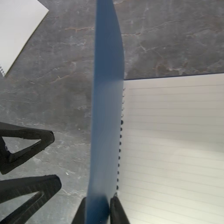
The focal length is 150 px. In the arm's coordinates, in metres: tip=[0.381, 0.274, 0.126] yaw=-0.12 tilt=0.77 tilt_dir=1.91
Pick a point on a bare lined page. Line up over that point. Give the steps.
Bare lined page: at (183, 148)
Going straight down, the gripper lands at: (134, 178)
Offset right in the image ≈ 0.061 m
Offset up in the image ≈ 0.036 m
Image right, in the arm's axes = (cos(yaw), sin(yaw)) = (cos(-0.12), sin(-0.12)) = (0.993, -0.120)
Image up, in the arm's axes = (-sin(yaw), cos(yaw)) = (0.120, 0.993)
Move = offset right × image right + offset up × image up = 0.061 × (0.993, -0.120) + 0.036 × (0.120, 0.993) = (0.065, 0.028) m
New position = tip + move = (0.381, 0.274) + (0.065, 0.028) = (0.446, 0.302) m
Distance to move = √(0.065² + 0.028²) = 0.071 m
Lined up before moving (within 0.02 m)? 0.071 ≥ 0.02, so no
